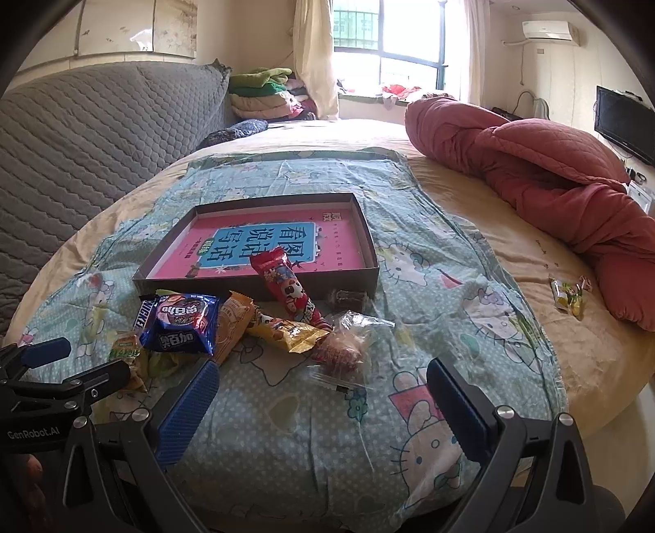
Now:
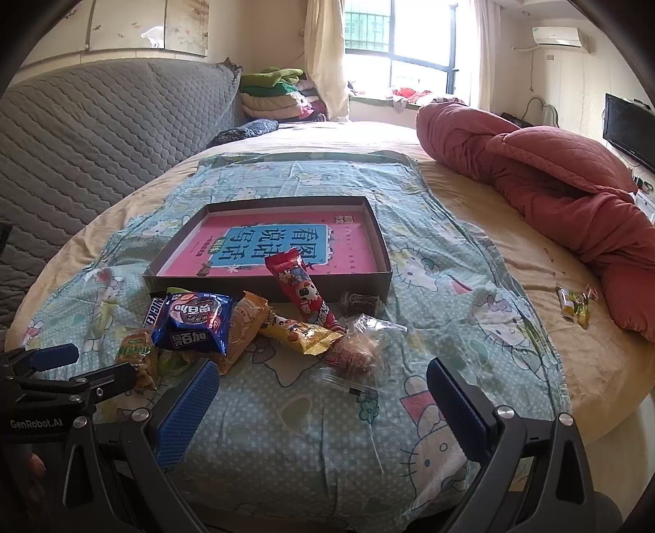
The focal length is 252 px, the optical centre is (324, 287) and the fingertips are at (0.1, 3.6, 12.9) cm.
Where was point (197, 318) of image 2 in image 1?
[184, 319]
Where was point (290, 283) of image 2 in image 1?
[276, 282]
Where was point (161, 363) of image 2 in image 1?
[152, 365]
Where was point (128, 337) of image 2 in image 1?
[118, 340]
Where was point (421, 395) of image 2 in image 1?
[410, 391]
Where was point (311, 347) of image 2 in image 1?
[296, 345]
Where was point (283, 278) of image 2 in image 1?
[269, 276]
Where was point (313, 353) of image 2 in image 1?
[298, 351]
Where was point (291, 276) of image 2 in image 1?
[276, 274]
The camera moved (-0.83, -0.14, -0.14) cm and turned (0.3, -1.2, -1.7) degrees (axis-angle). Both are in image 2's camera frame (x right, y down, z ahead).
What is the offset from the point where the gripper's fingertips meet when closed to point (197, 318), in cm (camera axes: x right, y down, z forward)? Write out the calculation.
In image 1: (184, 319)
Lens distortion: too large to triangulate
Depth ~ 19.5 cm
Right of the camera ~ -10.8 cm
Down from the camera ~ 2.6 cm
From the fingertips = (right, down, depth) - fingertips = (-10.8, 2.6, 19.5) - (0.1, 3.6, 12.9) = (-10.9, -1.0, 6.6) cm
Would closing now pinch that exact spot? no
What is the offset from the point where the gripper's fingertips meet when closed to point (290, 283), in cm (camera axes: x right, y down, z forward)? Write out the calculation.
In image 1: (276, 282)
Lens distortion: small
Without the rotation = (276, 282) rotated by (-0.3, 1.2, 1.7) degrees = (282, 282)
Shift in x = 282 - 290 = -8 px, too small to triangulate
Depth ~ 22.7 cm
Right of the camera = (x - centre x) * depth / focal length = (290 - 324) * 22.7 / 252 = -3.1 cm
Down from the camera = (y - centre y) * depth / focal length = (283 - 287) * 22.7 / 252 = -0.4 cm
From the fingertips = (right, down, depth) - fingertips = (-3.1, -0.4, 22.7) - (0.1, 3.6, 12.9) = (-3.2, -4.0, 9.8) cm
Would closing now pinch that exact spot? no
